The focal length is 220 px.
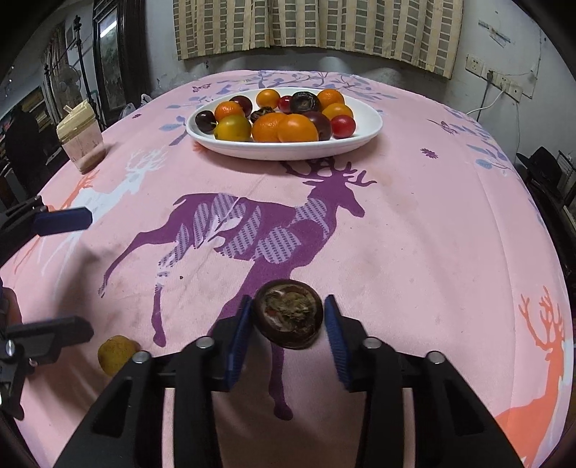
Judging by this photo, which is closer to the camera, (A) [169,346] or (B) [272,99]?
(A) [169,346]

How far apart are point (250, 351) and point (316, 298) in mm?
47

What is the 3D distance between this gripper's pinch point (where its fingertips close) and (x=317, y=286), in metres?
0.020

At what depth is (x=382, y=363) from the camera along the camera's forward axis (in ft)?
0.215

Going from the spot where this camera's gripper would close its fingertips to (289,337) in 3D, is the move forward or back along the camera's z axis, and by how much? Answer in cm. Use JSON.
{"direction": "back", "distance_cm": 2.6}

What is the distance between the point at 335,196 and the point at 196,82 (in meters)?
0.659

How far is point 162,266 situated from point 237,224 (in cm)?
6.5

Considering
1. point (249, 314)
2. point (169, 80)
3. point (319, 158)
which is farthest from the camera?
point (169, 80)

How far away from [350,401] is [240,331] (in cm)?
6.9

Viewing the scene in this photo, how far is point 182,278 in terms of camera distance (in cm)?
13.9

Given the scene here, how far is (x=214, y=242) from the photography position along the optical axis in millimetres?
156

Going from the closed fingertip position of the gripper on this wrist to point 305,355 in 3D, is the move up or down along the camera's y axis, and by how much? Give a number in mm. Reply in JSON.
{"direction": "down", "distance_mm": 22}

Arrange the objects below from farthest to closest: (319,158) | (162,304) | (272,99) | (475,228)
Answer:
1. (272,99)
2. (319,158)
3. (475,228)
4. (162,304)

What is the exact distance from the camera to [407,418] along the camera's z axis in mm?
80

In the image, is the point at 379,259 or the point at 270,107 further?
the point at 270,107

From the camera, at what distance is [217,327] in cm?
9.0

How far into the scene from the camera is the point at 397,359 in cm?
6.6

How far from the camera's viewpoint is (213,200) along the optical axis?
0.181m

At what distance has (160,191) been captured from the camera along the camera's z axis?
0.195 meters

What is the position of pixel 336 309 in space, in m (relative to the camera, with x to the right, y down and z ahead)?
(0.023, 0.032, 0.106)

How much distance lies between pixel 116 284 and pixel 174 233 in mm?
66

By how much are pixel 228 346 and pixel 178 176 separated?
0.641 ft

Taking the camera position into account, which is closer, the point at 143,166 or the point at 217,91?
the point at 143,166

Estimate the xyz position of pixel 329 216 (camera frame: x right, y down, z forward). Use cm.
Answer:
(3.1, -2.2, 16.8)

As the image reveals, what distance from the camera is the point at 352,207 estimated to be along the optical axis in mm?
173

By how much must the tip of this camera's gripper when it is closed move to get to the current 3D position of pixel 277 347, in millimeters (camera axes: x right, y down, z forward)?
(-8, 19, -17)

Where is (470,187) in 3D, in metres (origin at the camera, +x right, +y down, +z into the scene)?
(0.216, -0.069, 0.193)
